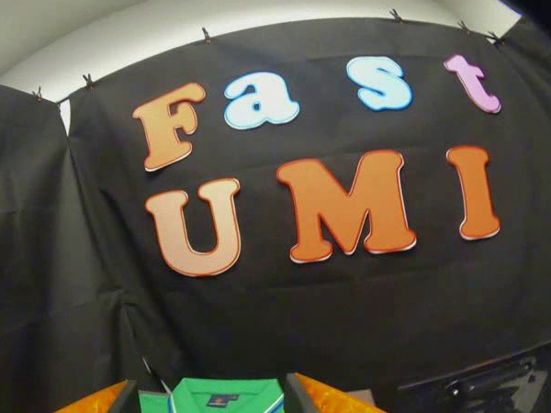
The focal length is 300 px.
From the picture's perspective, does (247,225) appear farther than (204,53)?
No

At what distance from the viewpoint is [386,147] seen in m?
0.83

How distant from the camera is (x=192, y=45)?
958mm

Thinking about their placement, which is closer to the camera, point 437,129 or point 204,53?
point 437,129

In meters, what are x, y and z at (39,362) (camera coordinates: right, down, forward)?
(-0.594, 0.446, 0.471)

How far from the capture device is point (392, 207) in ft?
2.64

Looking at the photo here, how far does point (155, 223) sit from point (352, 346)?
29.59 inches

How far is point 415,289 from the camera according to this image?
76.6 cm

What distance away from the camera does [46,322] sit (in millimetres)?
554

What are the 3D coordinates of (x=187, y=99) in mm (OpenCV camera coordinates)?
(-272, -430, 919)

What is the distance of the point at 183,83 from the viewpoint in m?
0.94

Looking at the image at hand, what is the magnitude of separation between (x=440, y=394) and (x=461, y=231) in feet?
2.04

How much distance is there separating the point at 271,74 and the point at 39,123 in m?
0.82

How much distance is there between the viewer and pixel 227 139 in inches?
34.88

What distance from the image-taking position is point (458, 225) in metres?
0.77

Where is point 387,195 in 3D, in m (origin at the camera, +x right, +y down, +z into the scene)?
(0.325, -0.046, 0.810)

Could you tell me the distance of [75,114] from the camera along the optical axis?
0.94 meters

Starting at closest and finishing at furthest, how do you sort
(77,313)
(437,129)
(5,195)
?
(5,195), (77,313), (437,129)

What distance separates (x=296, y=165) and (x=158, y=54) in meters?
0.77

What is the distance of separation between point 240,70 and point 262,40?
0.19 metres

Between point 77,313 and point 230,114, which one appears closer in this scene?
point 77,313

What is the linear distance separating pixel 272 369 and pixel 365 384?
31.9 cm

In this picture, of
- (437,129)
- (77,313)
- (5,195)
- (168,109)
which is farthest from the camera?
(168,109)
